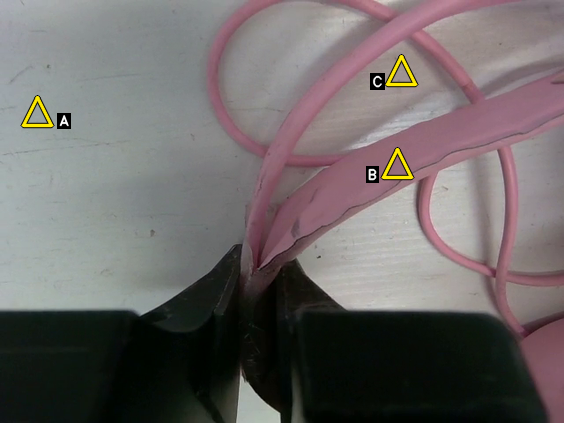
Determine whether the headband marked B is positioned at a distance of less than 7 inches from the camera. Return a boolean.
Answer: true
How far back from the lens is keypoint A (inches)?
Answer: 4.8
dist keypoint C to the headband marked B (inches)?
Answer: 1.6
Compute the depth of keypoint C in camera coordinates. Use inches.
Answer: 4.6
